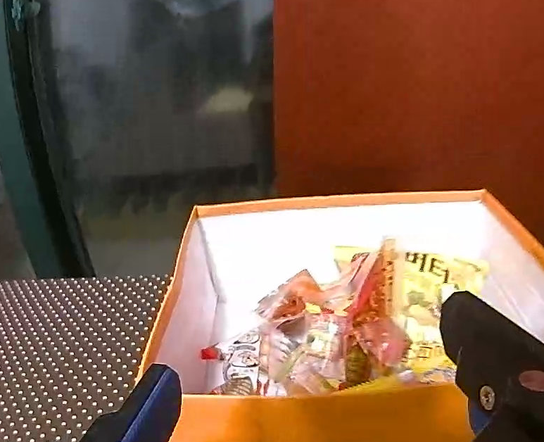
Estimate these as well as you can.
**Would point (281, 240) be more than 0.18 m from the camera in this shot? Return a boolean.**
True

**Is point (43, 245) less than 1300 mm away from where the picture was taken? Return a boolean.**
True

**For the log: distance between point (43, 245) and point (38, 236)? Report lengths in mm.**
19 mm.

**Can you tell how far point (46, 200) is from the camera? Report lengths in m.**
0.643 m.

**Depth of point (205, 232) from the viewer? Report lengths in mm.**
425 mm.

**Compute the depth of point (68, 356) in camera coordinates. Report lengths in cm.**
40.7 cm.

